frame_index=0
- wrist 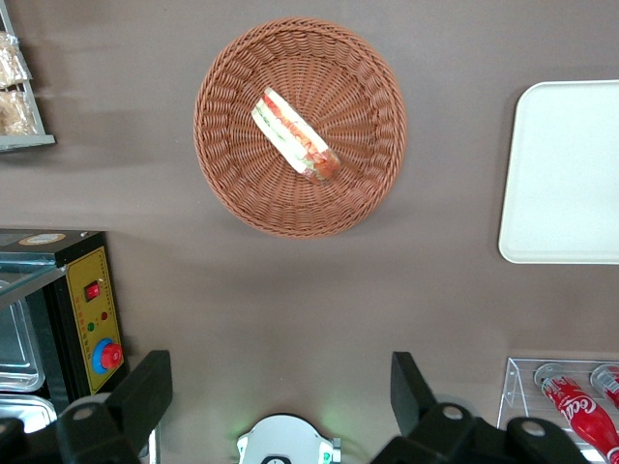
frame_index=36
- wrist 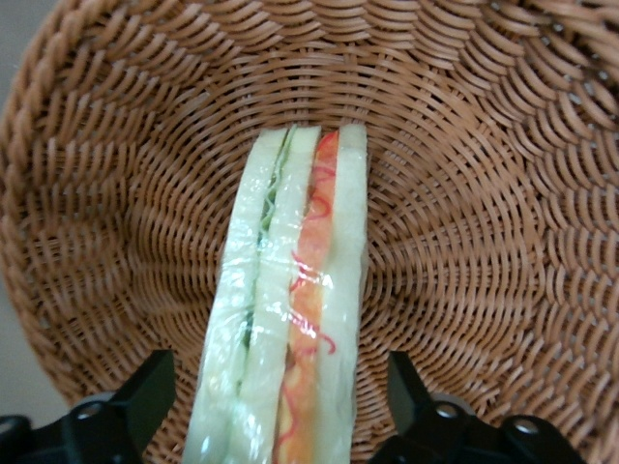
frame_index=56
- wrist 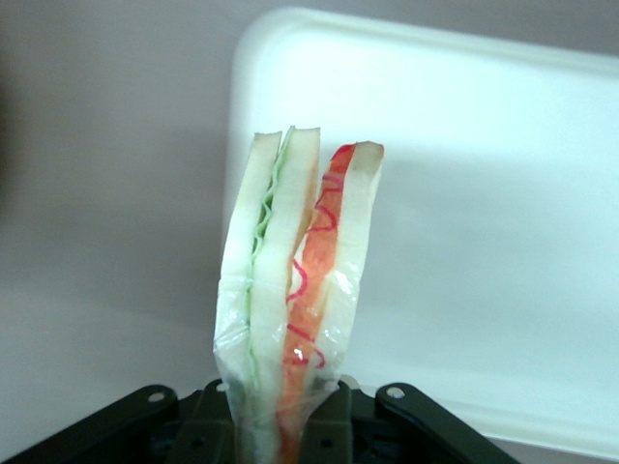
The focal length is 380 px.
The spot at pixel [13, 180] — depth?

around 25.5 cm

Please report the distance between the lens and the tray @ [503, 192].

around 23.1 cm

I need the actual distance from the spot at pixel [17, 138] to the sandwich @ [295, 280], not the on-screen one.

around 24.6 cm

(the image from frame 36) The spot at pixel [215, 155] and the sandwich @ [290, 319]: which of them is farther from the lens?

the spot at pixel [215, 155]

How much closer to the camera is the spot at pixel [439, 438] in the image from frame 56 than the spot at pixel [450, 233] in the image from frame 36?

8.8 cm

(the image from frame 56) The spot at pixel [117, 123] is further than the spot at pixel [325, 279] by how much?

around 13.0 cm

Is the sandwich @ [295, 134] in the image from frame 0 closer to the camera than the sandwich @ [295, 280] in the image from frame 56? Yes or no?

no

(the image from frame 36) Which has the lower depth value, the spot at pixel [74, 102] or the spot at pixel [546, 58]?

the spot at pixel [546, 58]

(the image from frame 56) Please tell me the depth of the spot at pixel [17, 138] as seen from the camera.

around 24.4 cm

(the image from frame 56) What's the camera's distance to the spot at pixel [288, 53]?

around 21.2 cm

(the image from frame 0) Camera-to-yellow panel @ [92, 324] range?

around 59.3 cm

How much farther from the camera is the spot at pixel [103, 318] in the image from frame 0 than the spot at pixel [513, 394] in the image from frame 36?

43.1 cm

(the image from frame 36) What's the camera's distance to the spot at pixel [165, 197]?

around 19.5 cm

